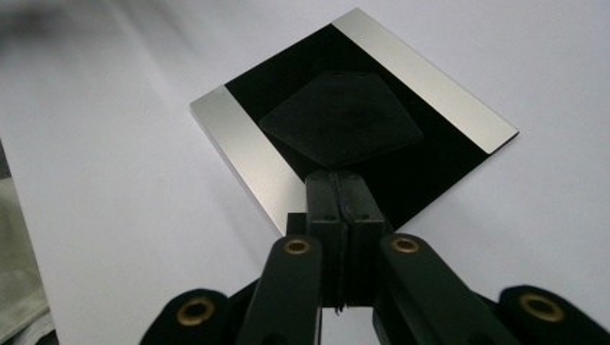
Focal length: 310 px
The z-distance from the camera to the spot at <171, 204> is 20 cm.
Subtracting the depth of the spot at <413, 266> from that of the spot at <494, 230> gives 11 cm.
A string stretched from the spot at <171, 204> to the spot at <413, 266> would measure 17 cm.
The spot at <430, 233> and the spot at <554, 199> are 8 cm apart.
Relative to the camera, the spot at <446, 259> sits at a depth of 17 cm.
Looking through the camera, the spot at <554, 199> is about 18 cm away.
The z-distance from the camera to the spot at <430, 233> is 18 cm.
